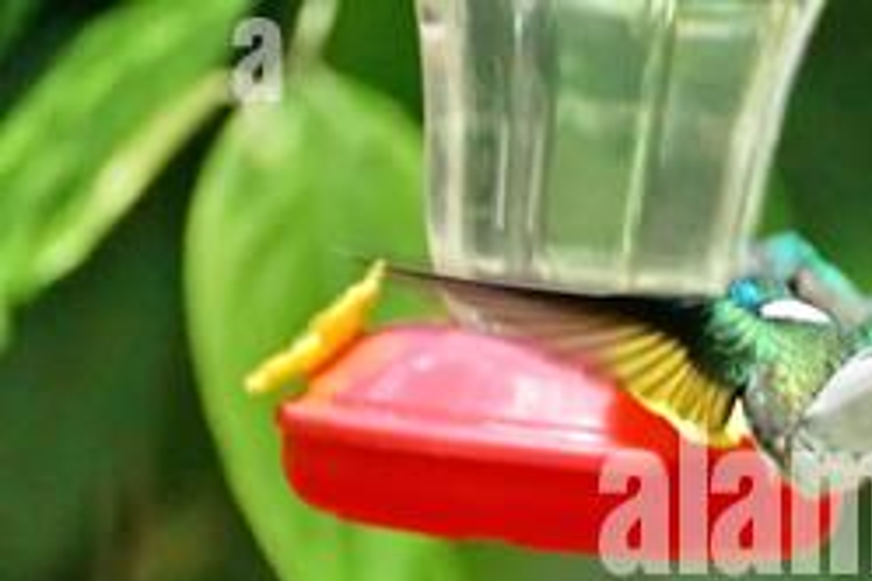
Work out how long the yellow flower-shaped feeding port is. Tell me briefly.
Tip to tip, the yellow flower-shaped feeding port measures about 38 millimeters.
